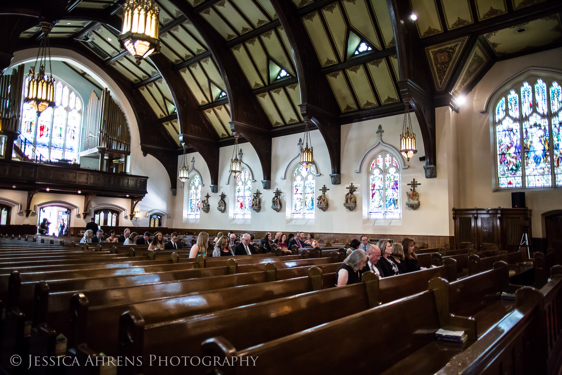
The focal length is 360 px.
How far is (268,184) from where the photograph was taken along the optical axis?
607 inches

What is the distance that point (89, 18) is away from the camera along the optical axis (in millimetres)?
12422

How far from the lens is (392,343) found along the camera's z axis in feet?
6.69

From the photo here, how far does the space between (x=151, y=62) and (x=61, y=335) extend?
14738mm

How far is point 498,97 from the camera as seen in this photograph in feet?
35.7

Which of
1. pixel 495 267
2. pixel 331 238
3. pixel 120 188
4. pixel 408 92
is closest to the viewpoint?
pixel 495 267

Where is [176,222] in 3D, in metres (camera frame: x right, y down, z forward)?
(-5.64, 1.86, 19.31)

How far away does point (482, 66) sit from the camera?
10.9 meters

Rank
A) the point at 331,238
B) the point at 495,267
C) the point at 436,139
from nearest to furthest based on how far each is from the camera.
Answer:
the point at 495,267, the point at 436,139, the point at 331,238

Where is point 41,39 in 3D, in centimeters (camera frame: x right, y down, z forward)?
(-963, -594, 1434)

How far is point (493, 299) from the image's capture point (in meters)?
3.93

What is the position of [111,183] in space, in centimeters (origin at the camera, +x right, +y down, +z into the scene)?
(-801, -17, 1689)

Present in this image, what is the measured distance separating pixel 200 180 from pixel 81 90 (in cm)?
800

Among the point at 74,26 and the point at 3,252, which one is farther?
the point at 74,26

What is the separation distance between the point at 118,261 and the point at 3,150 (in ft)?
43.4

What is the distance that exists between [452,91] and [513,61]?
1.91 meters

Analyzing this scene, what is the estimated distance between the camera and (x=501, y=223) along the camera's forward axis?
10102 millimetres

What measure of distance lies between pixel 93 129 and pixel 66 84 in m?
3.22

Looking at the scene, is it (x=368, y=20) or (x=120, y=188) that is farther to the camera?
(x=120, y=188)

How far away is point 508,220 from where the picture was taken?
10.1 metres

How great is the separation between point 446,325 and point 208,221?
16.0 meters

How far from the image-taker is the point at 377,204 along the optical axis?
40.8 ft

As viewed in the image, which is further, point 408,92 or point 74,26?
point 74,26
